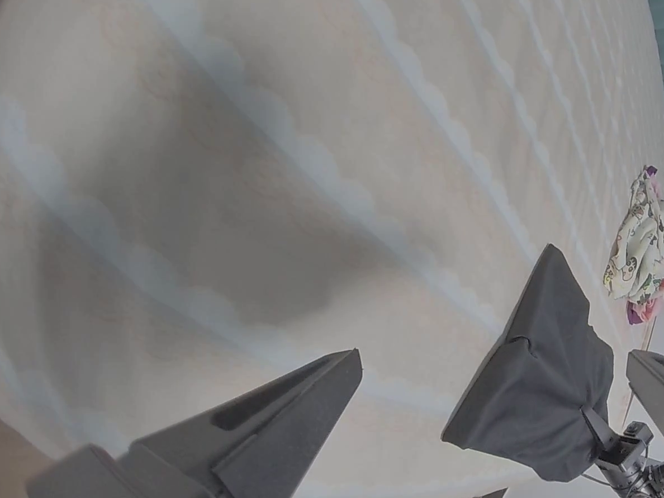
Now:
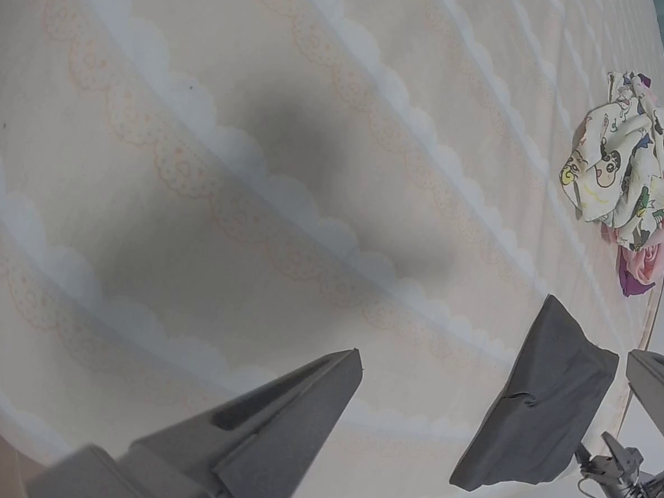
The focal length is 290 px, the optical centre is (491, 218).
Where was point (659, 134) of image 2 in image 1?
[661, 231]
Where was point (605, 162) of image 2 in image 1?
[628, 266]
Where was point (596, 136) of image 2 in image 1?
[624, 248]
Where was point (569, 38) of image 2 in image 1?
[614, 191]
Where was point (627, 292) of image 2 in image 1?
[632, 322]
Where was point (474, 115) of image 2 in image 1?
[577, 280]
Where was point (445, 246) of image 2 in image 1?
hidden
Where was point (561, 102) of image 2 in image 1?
[607, 237]
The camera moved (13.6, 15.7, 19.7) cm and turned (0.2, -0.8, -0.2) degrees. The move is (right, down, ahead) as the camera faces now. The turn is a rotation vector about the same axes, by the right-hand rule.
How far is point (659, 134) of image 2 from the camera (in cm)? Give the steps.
Match in image 1: (661, 231)
Lens distortion: too large to triangulate
Depth by eye ≈ 38.4 cm
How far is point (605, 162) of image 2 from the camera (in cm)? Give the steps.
Match in image 1: (628, 266)
Lens distortion: too large to triangulate
Depth by eye ≈ 31.3 cm
